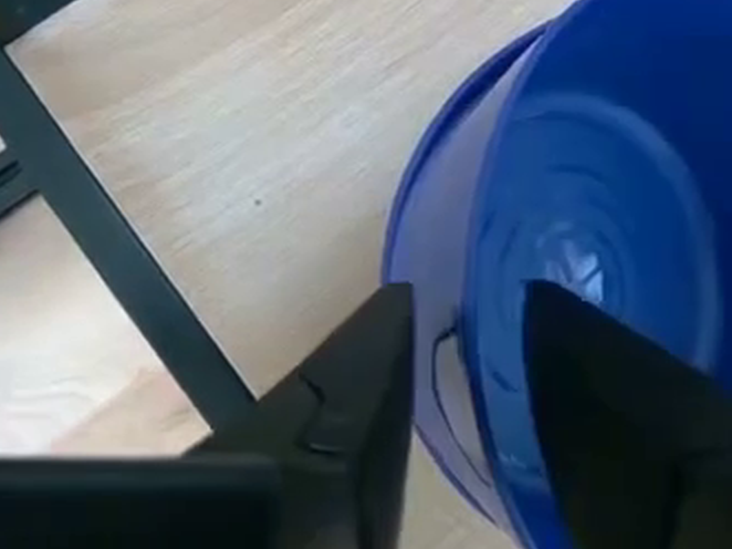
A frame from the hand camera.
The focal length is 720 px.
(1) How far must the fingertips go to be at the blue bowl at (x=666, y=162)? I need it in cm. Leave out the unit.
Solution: 9
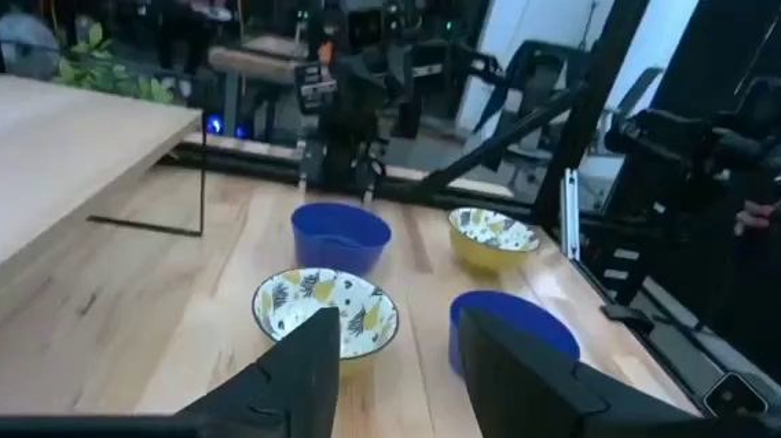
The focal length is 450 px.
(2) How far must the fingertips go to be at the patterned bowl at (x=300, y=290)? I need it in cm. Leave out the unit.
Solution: 32
